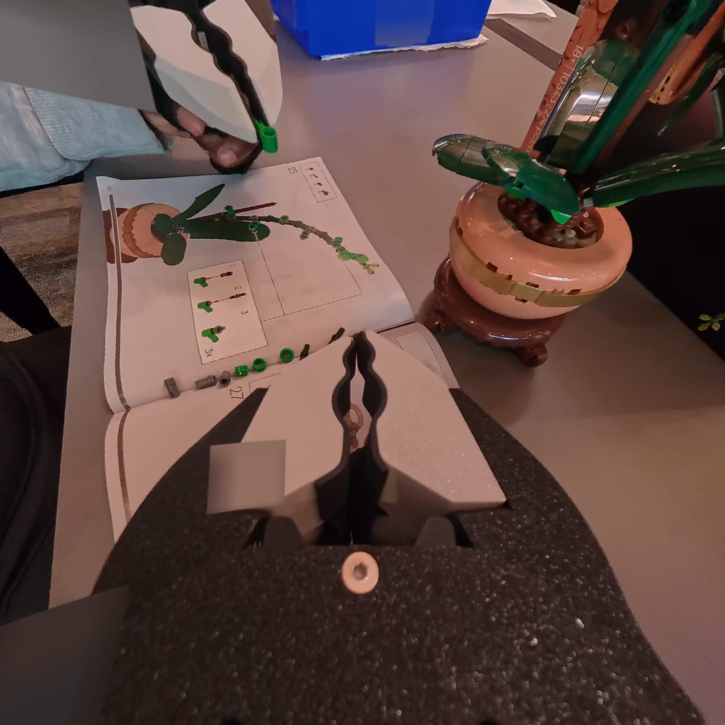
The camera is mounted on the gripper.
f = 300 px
Estimate the camera's range to the point at <194, 151>. Report lengths in centimetres. Digits only.

28

What distance separates the instruction booklet @ <243, 298> from the camera? Report lengths in centimetres. Digits only.

20

How far is the point at <205, 112> from where the picture was taken? Report lengths in centimetres. Digits only.

15

What distance is the point at <312, 53> from the camera at? Report lengths in centimetres. Digits only.

38

Under 40 centimetres from the camera, the point at <31, 596>?

yes

